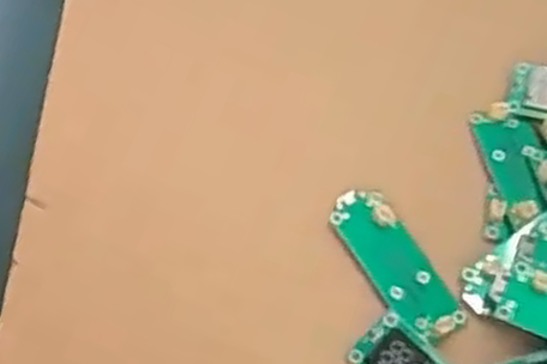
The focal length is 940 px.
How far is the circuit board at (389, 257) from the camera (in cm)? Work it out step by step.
Edge pixels: (344, 193), (448, 336)
True size ≈ 5.4 cm
Size in the image = sqrt((448 - 344)^2 + (336 - 193)^2) = 177 px
Depth = focal length * true size / size in the image = 940 * 5.4 / 177 = 28.7 cm
